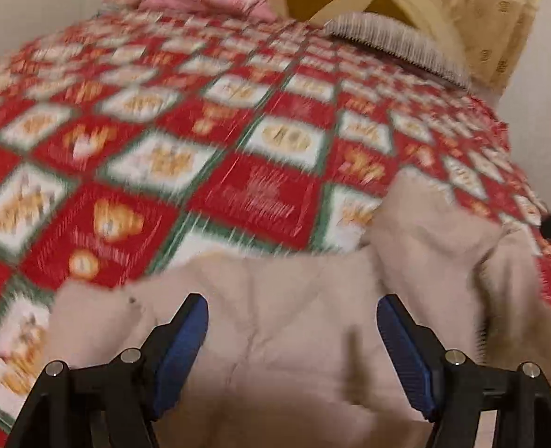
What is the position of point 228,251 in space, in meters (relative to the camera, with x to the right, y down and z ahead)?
(-0.030, 0.017, 0.184)

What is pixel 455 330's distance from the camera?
144mm

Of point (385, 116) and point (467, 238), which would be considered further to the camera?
point (385, 116)

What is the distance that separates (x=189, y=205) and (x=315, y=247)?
96 millimetres

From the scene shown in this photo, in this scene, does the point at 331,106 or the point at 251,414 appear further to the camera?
the point at 331,106

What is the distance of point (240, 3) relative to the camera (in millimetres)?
788

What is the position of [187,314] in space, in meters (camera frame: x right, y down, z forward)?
(-0.031, 0.032, 0.095)

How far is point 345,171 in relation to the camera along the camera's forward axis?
28.2 centimetres

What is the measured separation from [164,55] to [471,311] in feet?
1.840

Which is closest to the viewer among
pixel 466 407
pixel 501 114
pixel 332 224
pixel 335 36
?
pixel 466 407

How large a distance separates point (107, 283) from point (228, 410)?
0.326ft

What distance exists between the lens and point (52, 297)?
0.421ft

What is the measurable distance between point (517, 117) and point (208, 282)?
1.925 meters

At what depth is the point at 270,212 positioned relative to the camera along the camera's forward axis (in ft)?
0.710

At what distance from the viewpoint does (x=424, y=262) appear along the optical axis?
0.534ft

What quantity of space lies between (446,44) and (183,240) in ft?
4.988

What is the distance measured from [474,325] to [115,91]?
0.439m

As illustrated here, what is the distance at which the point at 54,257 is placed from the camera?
0.475ft

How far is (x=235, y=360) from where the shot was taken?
12.4 cm

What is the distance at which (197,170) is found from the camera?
23.0 cm

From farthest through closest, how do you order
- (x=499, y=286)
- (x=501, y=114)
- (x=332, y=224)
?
(x=501, y=114) > (x=332, y=224) > (x=499, y=286)

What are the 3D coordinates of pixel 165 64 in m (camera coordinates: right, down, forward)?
(-0.183, -0.257, 0.392)
